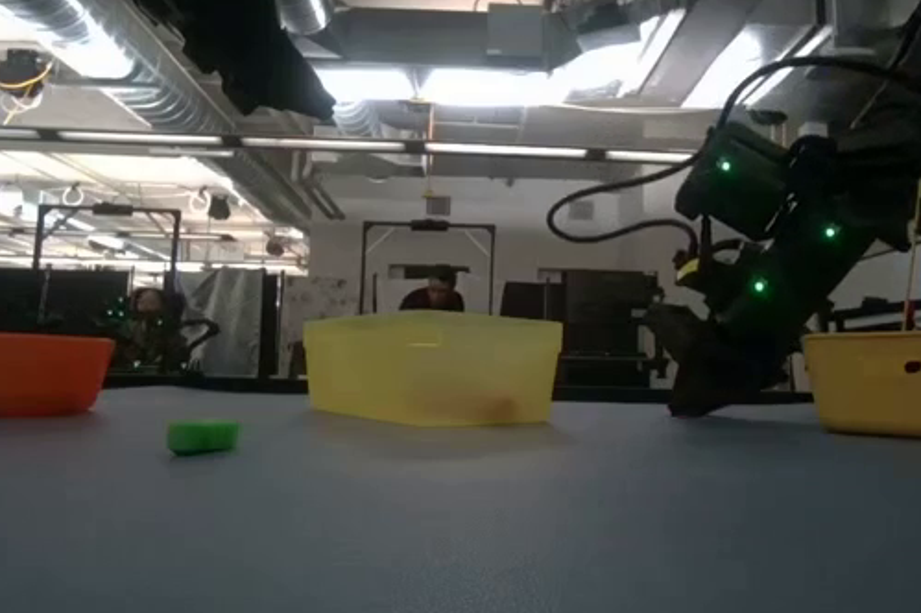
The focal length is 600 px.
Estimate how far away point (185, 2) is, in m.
0.374
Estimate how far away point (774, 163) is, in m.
0.431
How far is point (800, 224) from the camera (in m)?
0.421
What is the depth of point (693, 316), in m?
0.444
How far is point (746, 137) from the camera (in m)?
0.447
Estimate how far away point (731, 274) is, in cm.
46.9
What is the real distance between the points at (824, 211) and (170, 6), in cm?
42.1
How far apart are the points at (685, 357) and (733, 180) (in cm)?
13.1
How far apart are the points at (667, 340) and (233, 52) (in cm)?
34.5
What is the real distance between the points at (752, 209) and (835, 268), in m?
0.069
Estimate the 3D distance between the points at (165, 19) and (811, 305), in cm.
47.9
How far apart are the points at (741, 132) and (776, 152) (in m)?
0.029
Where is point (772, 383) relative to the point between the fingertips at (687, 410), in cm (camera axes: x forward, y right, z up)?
-4.0, 5.5, 2.9
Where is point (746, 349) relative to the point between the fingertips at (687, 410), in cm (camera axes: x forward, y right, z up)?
-6.4, 2.3, 5.8
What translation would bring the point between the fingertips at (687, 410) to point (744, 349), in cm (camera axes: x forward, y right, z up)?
-6.5, 2.1, 5.8
